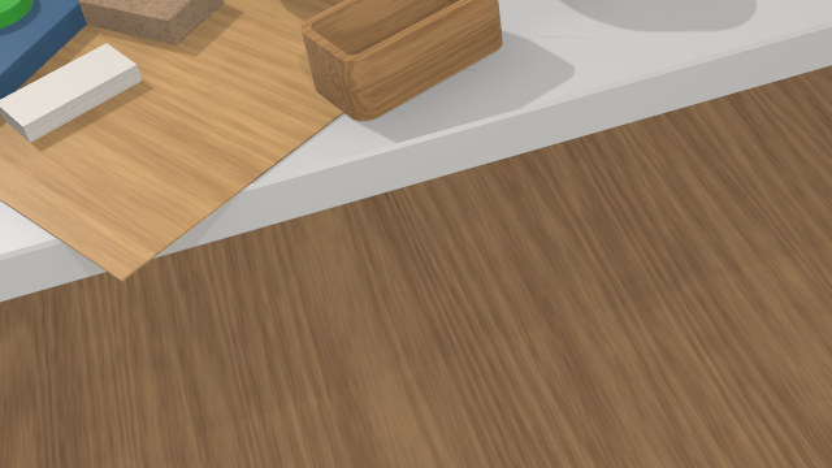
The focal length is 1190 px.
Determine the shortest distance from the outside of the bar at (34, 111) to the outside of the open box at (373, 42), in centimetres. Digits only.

10.1

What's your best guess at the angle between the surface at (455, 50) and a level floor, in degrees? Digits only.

90

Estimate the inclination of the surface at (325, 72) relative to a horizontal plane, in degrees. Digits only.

90

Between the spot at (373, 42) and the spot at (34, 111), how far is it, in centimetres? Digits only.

18.4

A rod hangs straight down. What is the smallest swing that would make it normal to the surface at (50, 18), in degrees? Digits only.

1

